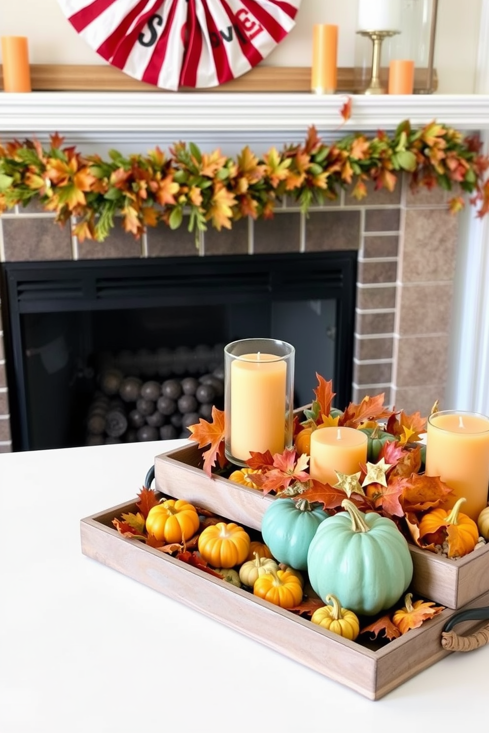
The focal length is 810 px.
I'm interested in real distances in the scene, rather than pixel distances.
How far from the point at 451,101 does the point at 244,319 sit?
0.97 meters

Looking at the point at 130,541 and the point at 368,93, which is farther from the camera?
the point at 368,93

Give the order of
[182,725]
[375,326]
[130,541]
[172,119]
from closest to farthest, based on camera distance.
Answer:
[182,725], [130,541], [172,119], [375,326]

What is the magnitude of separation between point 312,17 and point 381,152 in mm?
456

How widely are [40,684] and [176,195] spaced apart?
5.62 ft

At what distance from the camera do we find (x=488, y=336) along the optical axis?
281 centimetres

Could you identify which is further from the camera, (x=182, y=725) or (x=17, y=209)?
(x=17, y=209)

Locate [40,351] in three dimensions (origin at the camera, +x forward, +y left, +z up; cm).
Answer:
(263, 67, 5)

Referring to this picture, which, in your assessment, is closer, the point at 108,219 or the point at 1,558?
the point at 1,558

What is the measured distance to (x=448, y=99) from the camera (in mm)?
2393

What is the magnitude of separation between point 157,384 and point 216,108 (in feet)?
3.17

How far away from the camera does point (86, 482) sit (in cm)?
126

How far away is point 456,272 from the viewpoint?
112 inches

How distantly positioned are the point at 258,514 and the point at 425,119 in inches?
70.2

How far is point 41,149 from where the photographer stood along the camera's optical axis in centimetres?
221

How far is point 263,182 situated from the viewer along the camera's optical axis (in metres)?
2.38

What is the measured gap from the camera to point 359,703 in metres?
0.77

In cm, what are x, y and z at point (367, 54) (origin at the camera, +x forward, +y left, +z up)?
(246, -37, 95)

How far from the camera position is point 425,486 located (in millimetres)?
925

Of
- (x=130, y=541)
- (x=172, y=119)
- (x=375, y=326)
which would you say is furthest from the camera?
(x=375, y=326)

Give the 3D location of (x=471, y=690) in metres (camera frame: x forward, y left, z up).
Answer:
(0.80, -0.22, -0.32)

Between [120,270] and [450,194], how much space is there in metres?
1.09

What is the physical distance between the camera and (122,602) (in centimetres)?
94
